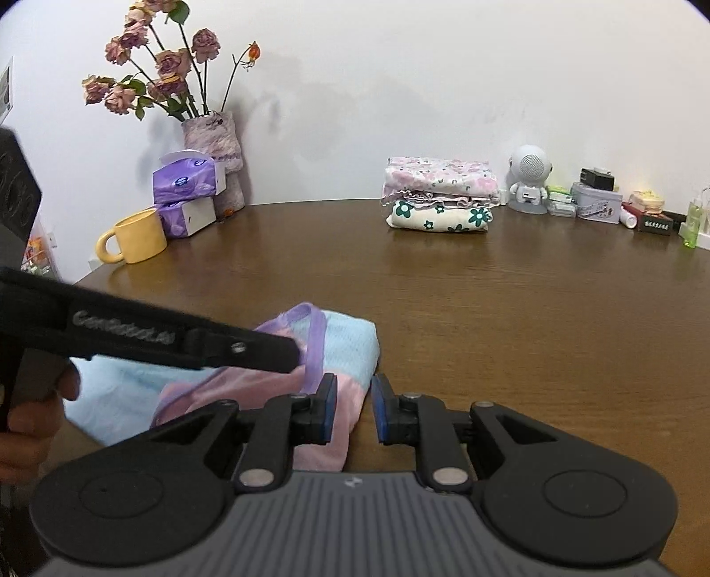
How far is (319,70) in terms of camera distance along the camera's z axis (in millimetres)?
590

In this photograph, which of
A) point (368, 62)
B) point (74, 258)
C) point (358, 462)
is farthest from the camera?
point (74, 258)

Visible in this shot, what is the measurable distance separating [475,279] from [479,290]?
2.6 centimetres

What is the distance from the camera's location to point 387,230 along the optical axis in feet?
1.666

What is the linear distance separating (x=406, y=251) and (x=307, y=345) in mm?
251

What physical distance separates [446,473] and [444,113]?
0.687 metres

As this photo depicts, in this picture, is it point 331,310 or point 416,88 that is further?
point 416,88

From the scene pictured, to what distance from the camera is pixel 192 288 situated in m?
0.394

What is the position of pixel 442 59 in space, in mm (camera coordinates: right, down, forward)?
(179, -482, 521)

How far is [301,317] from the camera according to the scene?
9.53 inches

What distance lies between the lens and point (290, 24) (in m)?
0.540

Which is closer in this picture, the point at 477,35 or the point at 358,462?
the point at 358,462

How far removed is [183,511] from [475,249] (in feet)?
1.443

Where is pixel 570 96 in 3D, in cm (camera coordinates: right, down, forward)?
(44.6, -41.6, 47.4)

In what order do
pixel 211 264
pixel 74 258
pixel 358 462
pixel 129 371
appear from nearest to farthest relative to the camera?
pixel 358 462
pixel 129 371
pixel 211 264
pixel 74 258

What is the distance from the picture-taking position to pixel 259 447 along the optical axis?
67mm

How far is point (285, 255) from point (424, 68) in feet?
1.572

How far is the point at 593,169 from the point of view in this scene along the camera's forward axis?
0.524 metres

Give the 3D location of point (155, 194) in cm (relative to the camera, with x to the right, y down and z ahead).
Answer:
(-39.1, -20.5, 54.4)

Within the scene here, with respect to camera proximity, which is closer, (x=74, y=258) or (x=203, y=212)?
(x=203, y=212)

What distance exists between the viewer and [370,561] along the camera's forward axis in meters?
0.035

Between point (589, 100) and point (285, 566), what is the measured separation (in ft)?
2.613

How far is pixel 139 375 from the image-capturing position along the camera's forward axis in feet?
0.765
